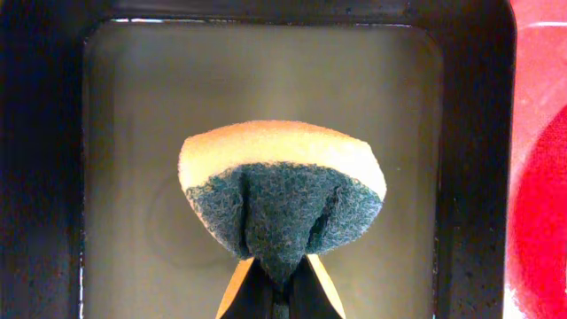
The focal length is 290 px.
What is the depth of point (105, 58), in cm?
14.2
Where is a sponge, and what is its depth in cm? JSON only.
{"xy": [282, 182], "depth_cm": 6.8}
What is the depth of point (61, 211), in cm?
13.1
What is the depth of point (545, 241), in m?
0.14
